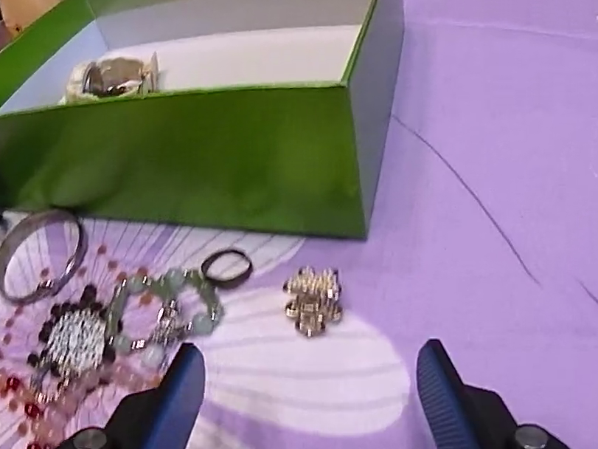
Quick check: width of the gold brooch at (x=313, y=301), in mm?
About 21 mm.
At what distance from the camera does the gold brooch at (x=313, y=301) appear, in mm?
I'd estimate 163 mm.
I'd like the distance from the camera to the green box at (x=201, y=153). Use mm.
I'd estimate 167 mm.
